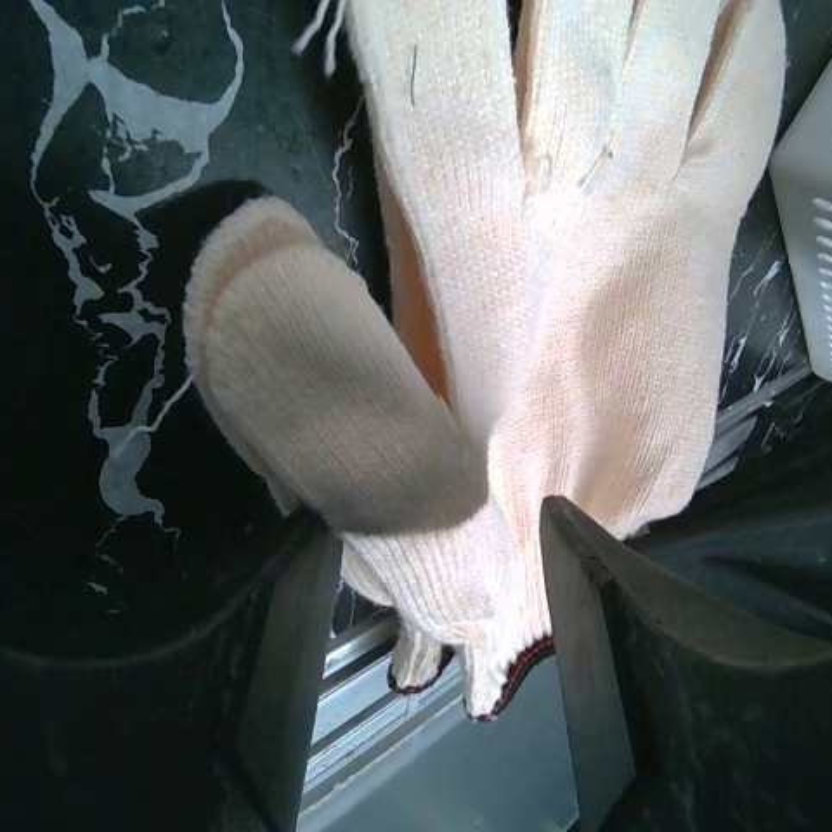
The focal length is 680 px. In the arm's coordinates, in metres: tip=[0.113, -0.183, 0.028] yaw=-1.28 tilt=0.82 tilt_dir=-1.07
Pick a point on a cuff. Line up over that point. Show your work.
Cuff: at (456, 590)
Going straight down, the gripper lands at: (439, 507)
Gap right in the image ≈ -0.005 m, after correcting for the viewing angle (in raw pixels, the point is right of the landing spot)
Gap up in the image ≈ -0.016 m
Image right, in the arm's axes = (cos(yaw), sin(yaw)) = (cos(-1.28), sin(-1.28)) = (0.287, -0.958)
Image up, in the arm's axes = (-sin(yaw), cos(yaw)) = (0.958, 0.287)
Move = gap right × image right + gap up × image up = -0.005 × (0.287, -0.958) + (-0.016) × (0.958, 0.287) = (-0.017, 0.000) m
Target = tip + move = (0.113, -0.183) + (-0.017, 0.000) = (0.096, -0.183) m
Distance to move = √((-0.017)² + 0.000²) = 0.017 m
Lined up to begin with (within 0.02 m)? 0.017 < 0.02, so yes
